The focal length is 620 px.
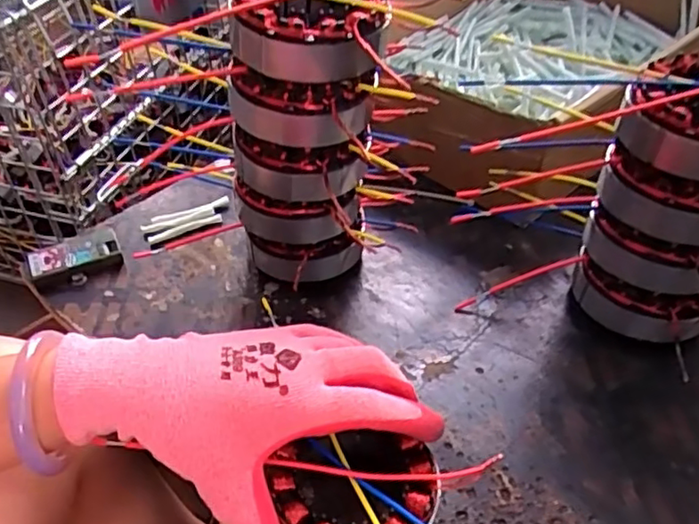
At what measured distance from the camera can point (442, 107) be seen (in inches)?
19.34

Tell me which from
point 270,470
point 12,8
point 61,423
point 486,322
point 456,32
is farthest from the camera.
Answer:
point 12,8

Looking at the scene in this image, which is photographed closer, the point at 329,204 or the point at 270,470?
the point at 270,470

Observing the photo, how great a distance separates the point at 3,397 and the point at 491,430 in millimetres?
265

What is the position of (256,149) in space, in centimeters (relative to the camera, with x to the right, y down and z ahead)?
(-5.8, -6.8, 38.4)

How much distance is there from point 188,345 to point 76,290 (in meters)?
0.20

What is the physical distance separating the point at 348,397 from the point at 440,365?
0.405 ft

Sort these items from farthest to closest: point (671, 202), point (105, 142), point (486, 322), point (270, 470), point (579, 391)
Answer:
point (105, 142) > point (486, 322) > point (579, 391) > point (671, 202) > point (270, 470)

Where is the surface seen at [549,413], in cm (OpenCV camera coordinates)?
(12.0, 9.2, 37.8)

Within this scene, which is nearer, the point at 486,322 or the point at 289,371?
the point at 289,371

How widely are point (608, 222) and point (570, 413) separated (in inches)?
4.69

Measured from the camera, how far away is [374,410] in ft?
0.97

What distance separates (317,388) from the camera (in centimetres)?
29.3

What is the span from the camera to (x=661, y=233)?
364 mm

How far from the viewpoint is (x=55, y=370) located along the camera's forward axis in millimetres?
269

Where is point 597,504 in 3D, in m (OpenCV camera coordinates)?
(0.132, 0.130, 0.335)

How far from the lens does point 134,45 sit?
139.1 centimetres

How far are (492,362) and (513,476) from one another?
81mm

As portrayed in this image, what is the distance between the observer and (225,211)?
1.711ft

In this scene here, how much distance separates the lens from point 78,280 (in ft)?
1.48

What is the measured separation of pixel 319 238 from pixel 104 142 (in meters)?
0.69

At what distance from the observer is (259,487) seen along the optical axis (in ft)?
0.93

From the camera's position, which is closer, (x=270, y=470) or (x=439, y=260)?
(x=270, y=470)
